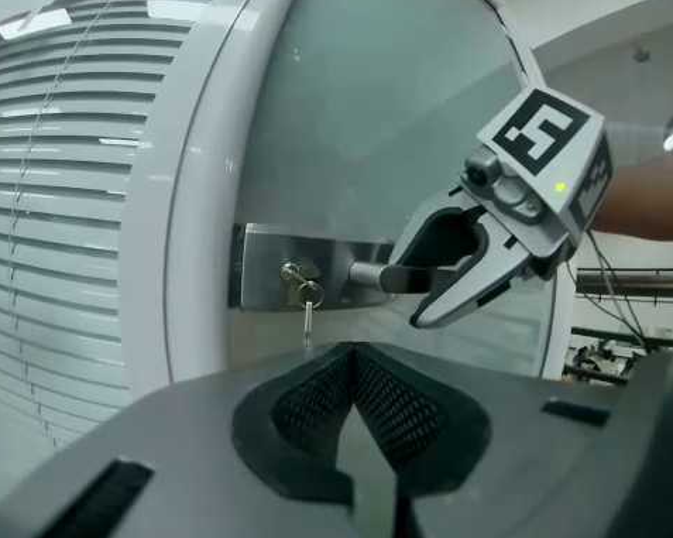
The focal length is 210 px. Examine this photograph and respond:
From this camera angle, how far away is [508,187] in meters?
0.123

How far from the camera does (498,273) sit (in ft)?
0.425

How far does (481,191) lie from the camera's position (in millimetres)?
144

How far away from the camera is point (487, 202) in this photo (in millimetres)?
143

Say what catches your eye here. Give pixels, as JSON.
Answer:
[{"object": "key", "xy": [305, 297]}, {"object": "steel lock plate", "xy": [270, 270]}]

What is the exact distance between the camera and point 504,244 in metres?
0.131
